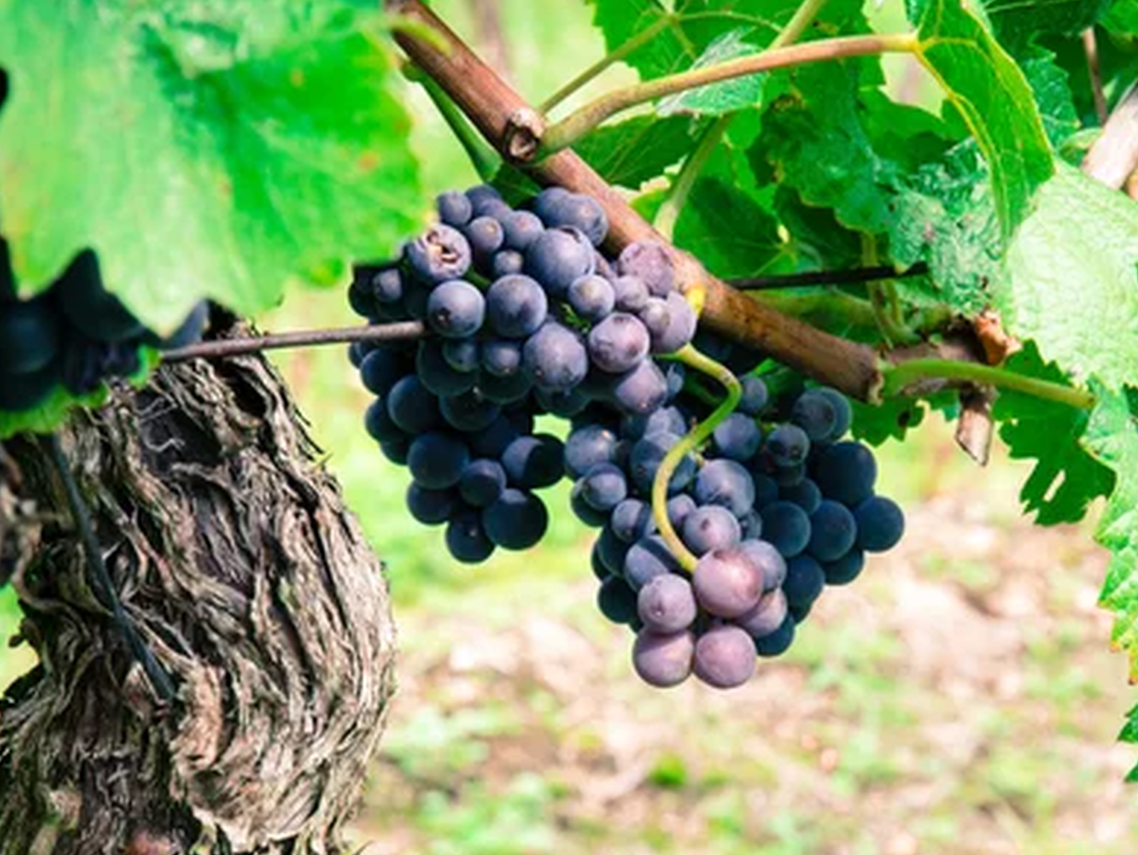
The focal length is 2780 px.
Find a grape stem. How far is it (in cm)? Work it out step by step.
Location: (715, 77)
Edges: (545, 133), (914, 36)
Apparent size = √((914 − 545)² + (133 − 36)²) = 382 px
Real size ≈ 8.9 cm
Distance = focal length × real size / apparent size = 2780 × 8.9 / 382 = 64.8 cm
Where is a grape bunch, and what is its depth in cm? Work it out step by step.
Location: (618, 431)
Edges: (361, 267), (817, 595)
Apparent size = √((817 − 361)² + (595 − 267)²) = 562 px
Real size ≈ 13.9 cm
Distance = focal length × real size / apparent size = 2780 × 13.9 / 562 = 68.8 cm
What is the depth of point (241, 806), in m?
0.70
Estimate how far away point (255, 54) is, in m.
0.54
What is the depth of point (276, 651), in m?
0.69
